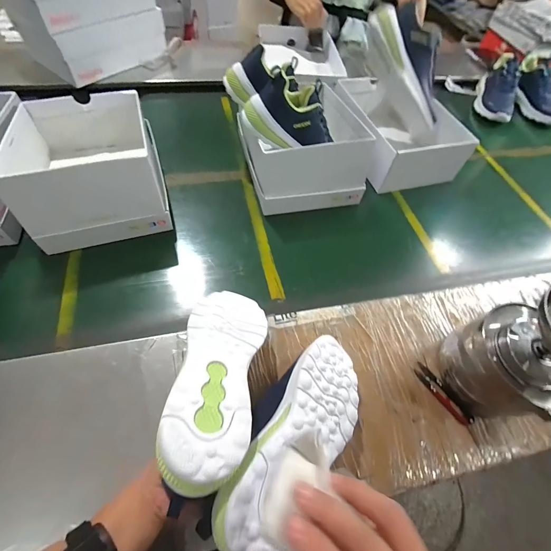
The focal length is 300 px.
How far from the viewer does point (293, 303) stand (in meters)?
0.530

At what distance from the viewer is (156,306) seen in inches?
20.26

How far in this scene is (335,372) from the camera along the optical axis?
39.7 centimetres

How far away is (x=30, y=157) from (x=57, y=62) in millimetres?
355

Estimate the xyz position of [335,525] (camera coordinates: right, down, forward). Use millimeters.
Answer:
(37, 154, 182)

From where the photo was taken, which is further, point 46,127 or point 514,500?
point 514,500

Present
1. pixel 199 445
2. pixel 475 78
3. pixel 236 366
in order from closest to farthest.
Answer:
pixel 199 445, pixel 236 366, pixel 475 78

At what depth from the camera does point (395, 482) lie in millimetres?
388

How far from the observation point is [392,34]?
0.600 metres

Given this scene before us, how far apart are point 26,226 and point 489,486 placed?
1.473 meters

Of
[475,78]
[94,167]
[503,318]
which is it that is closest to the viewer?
[503,318]

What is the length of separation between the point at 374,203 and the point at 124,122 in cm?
63.0

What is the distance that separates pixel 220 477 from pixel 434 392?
34.7 centimetres

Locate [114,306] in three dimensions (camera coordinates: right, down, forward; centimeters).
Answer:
(-27.2, 5.2, 50.1)

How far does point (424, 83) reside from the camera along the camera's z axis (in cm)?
61.8

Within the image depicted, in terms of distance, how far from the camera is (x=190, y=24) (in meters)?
1.413

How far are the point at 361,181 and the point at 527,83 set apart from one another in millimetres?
908

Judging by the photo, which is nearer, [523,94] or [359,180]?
[359,180]

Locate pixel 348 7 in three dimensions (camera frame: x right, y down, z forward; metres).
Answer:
(0.252, -0.932, 1.028)

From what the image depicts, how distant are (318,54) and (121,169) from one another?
0.929 m

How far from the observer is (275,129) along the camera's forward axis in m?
0.552

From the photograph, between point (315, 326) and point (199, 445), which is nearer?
point (199, 445)

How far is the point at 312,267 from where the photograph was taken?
1.887 ft
